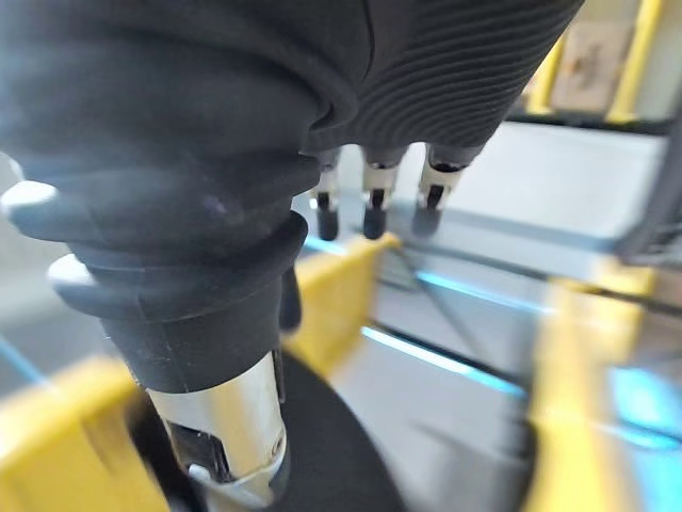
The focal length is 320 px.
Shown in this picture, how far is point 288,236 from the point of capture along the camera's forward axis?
0.067 meters

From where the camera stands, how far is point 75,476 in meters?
0.151

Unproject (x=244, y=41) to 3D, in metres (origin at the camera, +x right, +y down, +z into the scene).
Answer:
(-0.011, -0.028, 0.040)

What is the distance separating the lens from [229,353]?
0.069 meters

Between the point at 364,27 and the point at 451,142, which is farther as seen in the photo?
the point at 451,142

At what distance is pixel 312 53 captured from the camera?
47mm

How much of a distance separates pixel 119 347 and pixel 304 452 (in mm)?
70

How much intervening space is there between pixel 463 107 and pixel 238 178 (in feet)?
0.189

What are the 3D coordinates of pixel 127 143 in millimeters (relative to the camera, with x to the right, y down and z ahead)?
(-27, -17, 43)

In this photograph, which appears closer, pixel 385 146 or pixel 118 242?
pixel 118 242

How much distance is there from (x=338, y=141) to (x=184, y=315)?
0.216 feet

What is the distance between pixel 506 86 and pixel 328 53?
4.6 cm

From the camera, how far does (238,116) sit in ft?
0.149

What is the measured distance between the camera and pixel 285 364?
0.414 ft

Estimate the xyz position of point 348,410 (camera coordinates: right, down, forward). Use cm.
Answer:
(0.7, 5.8, 13.2)

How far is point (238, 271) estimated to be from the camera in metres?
0.058

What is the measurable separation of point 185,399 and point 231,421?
0.013 meters

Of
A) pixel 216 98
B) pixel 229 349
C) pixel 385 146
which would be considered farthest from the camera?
pixel 385 146

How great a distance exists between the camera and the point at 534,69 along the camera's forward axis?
0.069 m

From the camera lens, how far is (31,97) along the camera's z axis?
3.9cm

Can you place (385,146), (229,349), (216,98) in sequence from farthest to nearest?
(385,146)
(229,349)
(216,98)

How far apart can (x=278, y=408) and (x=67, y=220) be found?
0.224 feet

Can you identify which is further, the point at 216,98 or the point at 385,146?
the point at 385,146
